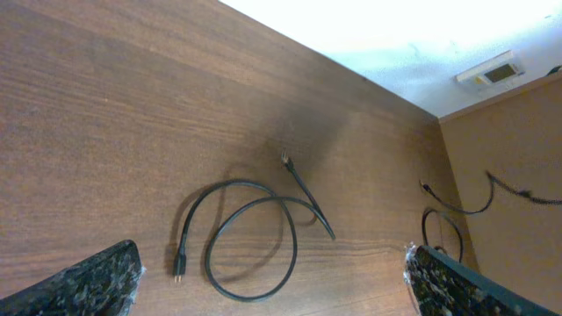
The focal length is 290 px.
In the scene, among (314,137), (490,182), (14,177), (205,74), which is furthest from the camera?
(490,182)

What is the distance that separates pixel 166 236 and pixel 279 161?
204 mm

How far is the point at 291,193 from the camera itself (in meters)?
0.448

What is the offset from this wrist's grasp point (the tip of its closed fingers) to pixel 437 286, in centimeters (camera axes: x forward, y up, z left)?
(-1.3, -0.3, -4.6)

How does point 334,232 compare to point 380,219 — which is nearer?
point 334,232

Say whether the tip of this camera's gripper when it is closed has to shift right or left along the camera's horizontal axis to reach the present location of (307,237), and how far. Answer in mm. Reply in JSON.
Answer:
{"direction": "right", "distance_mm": 41}

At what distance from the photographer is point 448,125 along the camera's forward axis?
38.50 inches

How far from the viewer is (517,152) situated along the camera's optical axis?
816 millimetres

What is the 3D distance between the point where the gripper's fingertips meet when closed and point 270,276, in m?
0.309

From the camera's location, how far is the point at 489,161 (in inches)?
34.07

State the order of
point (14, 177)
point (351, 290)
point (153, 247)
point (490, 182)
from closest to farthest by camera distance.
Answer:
point (14, 177)
point (153, 247)
point (351, 290)
point (490, 182)

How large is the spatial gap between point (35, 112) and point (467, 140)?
41.95 inches

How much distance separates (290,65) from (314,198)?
0.839 feet

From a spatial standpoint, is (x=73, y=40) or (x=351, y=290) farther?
(x=351, y=290)

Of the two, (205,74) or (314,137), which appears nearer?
(205,74)

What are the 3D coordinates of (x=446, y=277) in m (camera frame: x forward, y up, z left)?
(0.078, -0.033, -0.045)

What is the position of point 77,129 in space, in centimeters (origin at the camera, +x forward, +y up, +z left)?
(28.8, 3.0, 20.8)

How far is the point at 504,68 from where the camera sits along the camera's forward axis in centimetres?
69.9

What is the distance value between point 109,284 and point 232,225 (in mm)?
294

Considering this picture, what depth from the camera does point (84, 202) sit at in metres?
0.273

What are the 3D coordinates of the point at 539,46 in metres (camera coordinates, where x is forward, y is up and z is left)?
(0.657, 0.262, -0.600)

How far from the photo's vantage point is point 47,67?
287 millimetres

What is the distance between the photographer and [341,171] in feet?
1.785

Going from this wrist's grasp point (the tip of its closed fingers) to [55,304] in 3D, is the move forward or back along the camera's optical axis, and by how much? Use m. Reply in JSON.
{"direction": "back", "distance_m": 0.036}

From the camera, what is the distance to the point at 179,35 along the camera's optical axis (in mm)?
402

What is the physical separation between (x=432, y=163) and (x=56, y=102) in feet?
2.867

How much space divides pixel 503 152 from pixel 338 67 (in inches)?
23.50
